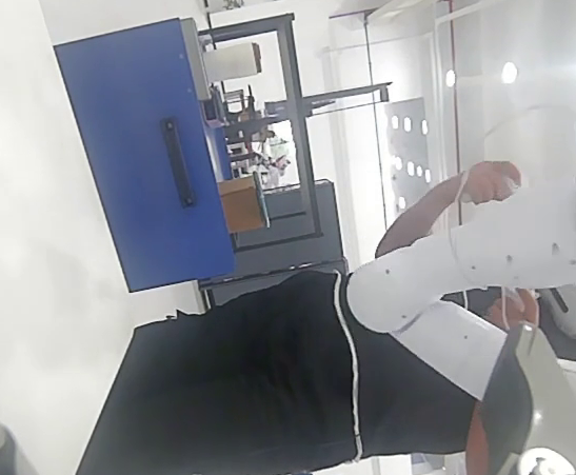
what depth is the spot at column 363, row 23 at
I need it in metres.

7.56 m

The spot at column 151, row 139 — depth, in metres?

0.79 m

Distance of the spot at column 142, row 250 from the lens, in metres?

0.84 m

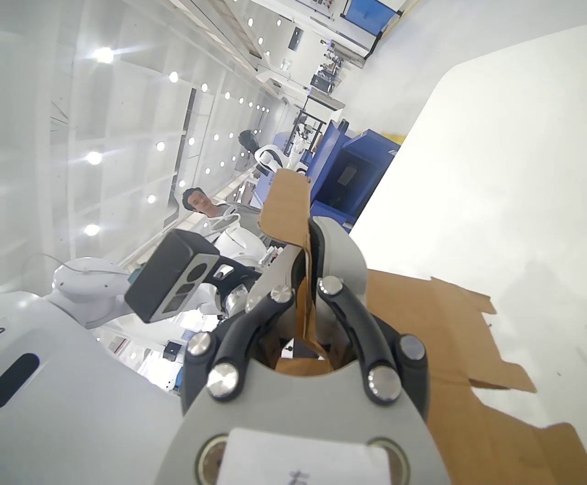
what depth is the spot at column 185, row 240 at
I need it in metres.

0.15 m

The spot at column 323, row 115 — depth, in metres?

5.12 m

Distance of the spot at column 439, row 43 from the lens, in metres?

2.22 m

